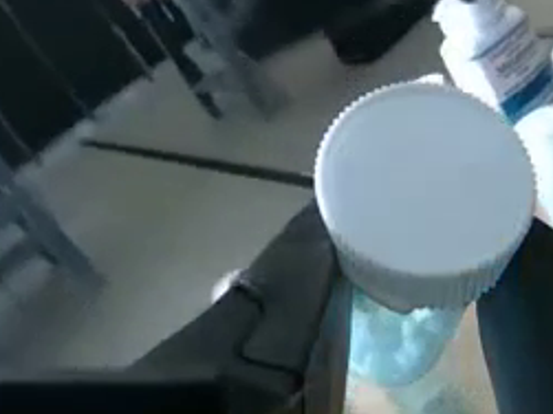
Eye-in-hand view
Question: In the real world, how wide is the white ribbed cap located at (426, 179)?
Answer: About 2.5 centimetres

